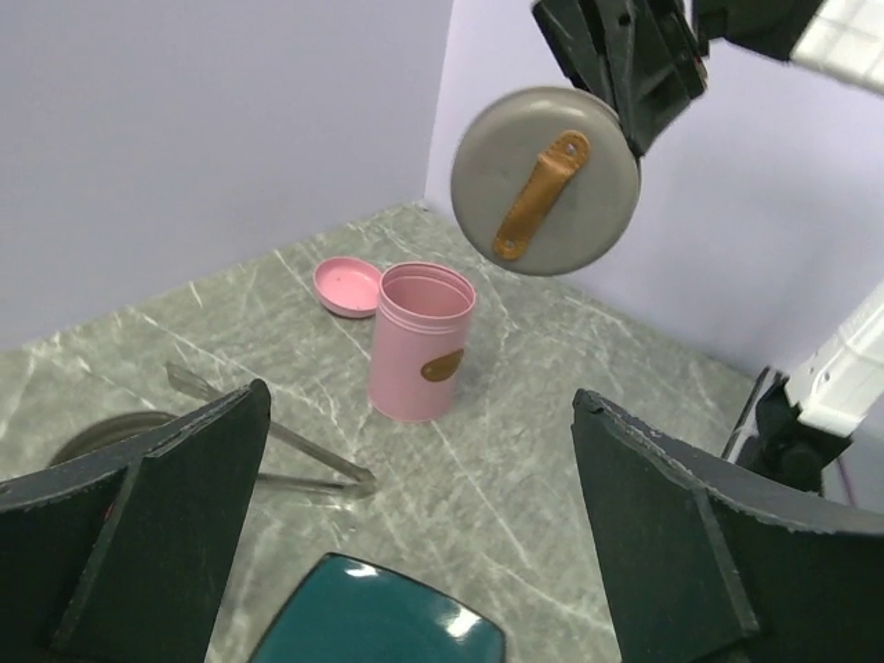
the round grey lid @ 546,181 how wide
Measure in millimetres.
101 millimetres
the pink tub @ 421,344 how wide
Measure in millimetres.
99 millimetres
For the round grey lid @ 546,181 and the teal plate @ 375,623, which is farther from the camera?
the teal plate
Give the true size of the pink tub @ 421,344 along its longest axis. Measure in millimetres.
183 millimetres
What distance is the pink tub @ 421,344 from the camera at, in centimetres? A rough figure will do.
56 centimetres
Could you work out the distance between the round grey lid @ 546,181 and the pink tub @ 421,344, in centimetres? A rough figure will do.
30 centimetres
